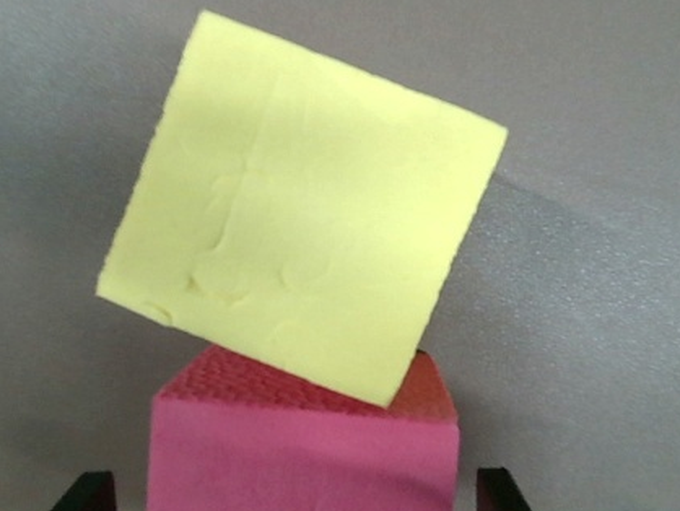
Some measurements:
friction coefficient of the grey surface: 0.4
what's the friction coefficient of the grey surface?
it's 0.4

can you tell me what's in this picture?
a pale yellow block sits tilted against a pink block on a plain grey surface, with the dark tips of a gripper showing at the bottom edge.

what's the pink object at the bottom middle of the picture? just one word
block

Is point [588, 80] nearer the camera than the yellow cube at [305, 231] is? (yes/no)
No

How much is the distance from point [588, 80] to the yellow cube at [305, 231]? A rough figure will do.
About 98 mm

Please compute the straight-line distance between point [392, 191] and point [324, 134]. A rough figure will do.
About 16 mm

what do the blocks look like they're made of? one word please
foam

